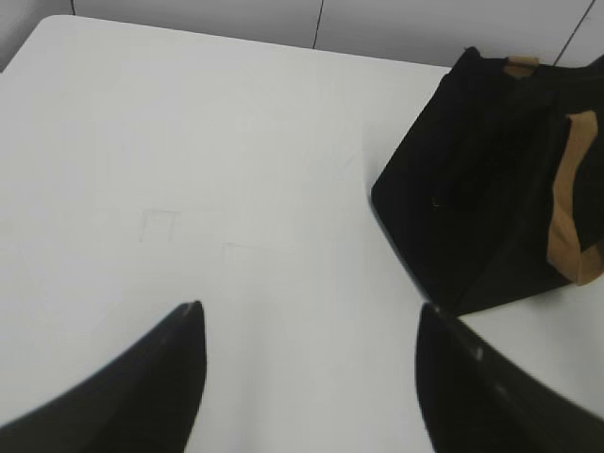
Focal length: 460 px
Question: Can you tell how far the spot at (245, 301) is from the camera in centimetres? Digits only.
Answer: 42.3

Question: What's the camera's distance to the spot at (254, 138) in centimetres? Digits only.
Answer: 57.3

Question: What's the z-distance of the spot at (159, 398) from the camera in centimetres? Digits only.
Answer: 8.7

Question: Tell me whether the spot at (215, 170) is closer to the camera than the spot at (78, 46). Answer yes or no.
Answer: Yes.

